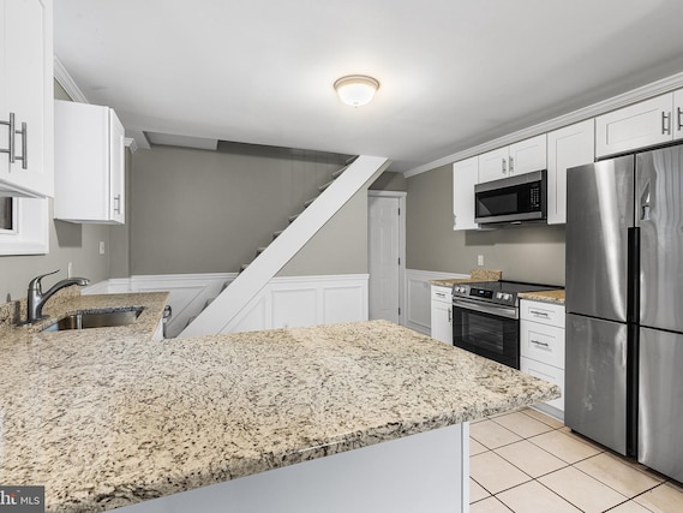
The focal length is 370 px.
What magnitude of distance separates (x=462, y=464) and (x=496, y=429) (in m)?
2.02

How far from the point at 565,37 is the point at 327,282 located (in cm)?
310

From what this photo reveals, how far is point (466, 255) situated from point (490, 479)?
275 cm

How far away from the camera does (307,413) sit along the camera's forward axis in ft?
2.26

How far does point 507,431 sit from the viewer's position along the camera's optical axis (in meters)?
2.63

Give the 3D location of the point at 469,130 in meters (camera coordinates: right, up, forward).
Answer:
(1.25, 1.23, 3.61)

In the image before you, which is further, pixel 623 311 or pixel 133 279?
pixel 133 279

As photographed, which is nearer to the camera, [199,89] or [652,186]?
[652,186]

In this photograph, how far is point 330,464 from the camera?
0.82 meters

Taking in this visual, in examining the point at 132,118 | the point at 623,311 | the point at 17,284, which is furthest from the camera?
the point at 132,118

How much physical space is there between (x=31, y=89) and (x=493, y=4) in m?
1.92

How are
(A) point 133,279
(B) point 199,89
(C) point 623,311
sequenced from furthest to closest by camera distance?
(A) point 133,279 > (B) point 199,89 > (C) point 623,311

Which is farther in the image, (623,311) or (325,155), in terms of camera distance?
(325,155)

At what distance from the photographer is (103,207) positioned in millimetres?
2350

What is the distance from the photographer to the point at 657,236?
2009 mm

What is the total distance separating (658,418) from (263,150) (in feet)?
14.4

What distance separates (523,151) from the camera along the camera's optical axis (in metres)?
3.23

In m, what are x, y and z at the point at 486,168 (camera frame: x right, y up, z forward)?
(1.42, 0.85, 3.60)

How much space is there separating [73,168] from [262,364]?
6.83 ft

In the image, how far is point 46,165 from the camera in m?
1.18

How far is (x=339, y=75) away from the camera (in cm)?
248

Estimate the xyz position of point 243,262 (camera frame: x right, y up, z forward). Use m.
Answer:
(-1.24, -0.08, 4.69)

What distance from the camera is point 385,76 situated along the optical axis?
2504 mm
